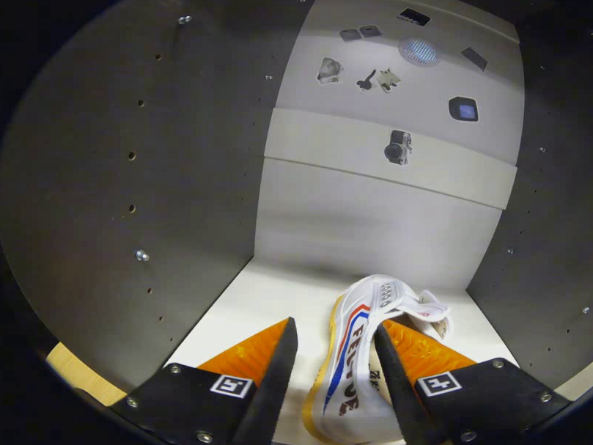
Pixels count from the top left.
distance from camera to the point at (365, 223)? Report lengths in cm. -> 28.9
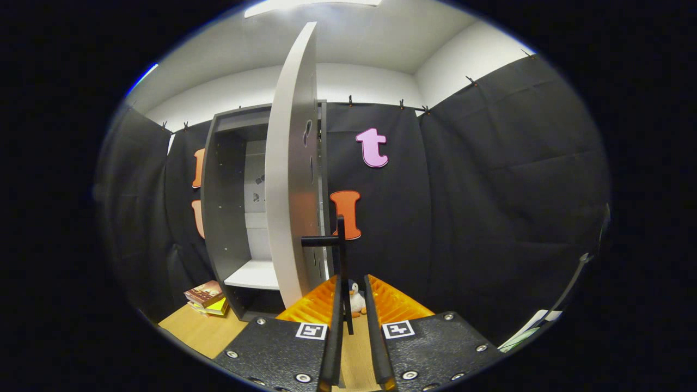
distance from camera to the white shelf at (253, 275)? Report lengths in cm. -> 47.1
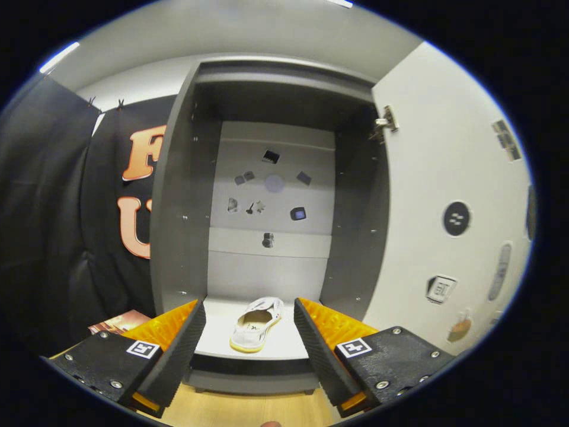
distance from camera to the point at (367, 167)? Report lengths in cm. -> 36.6
